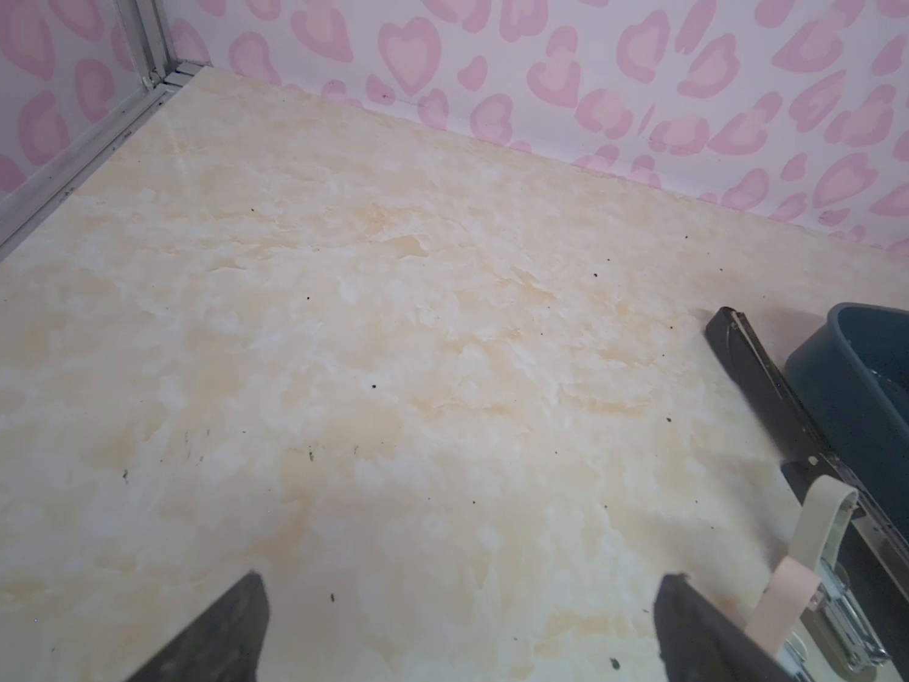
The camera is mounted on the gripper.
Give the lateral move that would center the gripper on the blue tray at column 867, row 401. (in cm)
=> right 31.7 cm
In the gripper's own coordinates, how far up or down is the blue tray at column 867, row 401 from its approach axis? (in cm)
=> down 7.6 cm
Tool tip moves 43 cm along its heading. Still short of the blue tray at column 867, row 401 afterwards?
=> no
